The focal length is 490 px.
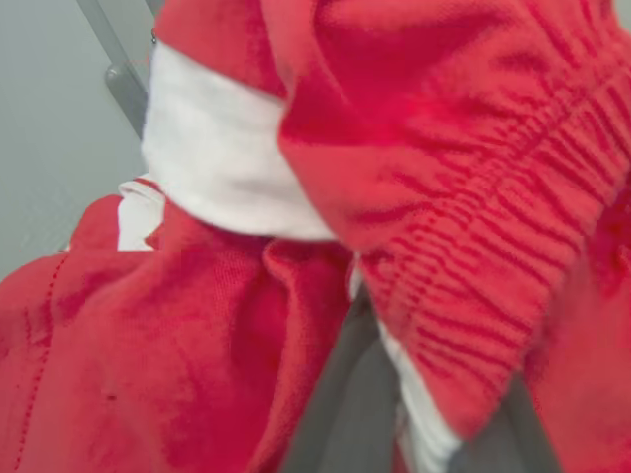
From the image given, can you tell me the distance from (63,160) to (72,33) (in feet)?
0.542

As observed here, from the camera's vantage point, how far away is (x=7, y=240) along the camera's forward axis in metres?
0.672

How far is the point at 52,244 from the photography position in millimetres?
713

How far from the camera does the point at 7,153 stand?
64.6 cm

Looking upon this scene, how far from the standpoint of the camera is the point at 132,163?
776 mm

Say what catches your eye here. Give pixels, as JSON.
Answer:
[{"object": "red garment", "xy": [466, 118]}]

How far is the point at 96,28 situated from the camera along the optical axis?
2.264 ft

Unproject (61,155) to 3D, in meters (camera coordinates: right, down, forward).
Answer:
(-0.329, -0.108, 0.694)

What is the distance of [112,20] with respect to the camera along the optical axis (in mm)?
720

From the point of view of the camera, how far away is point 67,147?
0.699 metres

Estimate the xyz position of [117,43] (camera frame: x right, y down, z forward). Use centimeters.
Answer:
(-27.3, -27.1, 71.6)

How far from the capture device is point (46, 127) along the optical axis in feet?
2.210
